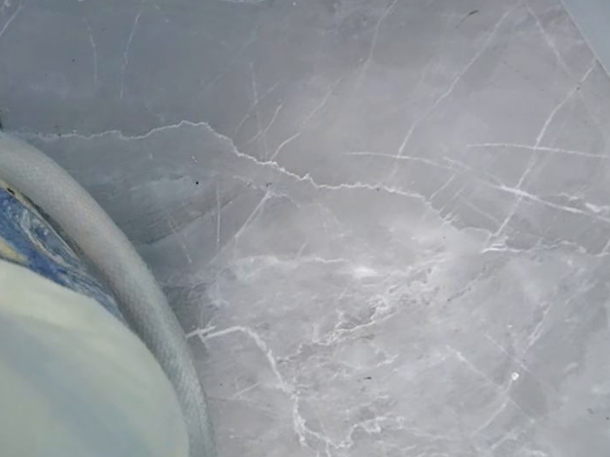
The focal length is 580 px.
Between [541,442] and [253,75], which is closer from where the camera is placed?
[541,442]

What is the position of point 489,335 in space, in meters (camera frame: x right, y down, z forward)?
(0.080, 0.045, 0.304)

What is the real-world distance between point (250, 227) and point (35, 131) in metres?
0.142

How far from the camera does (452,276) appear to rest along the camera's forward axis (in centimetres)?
30.6

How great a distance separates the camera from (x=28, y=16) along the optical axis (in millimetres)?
331

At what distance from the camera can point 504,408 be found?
0.986 ft

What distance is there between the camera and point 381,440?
301 millimetres

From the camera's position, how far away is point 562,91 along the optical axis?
314mm

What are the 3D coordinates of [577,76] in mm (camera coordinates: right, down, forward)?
(122, -69, 314)

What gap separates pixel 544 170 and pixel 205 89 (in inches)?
6.72

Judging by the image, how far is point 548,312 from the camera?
0.997 ft

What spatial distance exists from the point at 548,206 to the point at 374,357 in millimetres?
104

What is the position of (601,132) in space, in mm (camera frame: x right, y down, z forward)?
(130, -43, 311)

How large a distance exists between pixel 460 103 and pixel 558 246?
0.076m

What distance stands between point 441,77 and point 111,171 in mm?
181

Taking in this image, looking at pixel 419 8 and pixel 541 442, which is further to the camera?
pixel 419 8

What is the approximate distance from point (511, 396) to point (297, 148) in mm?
146

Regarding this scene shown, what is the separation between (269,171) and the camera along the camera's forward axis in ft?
1.033

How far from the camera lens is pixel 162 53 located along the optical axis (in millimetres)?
324

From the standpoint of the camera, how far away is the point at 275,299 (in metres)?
0.308
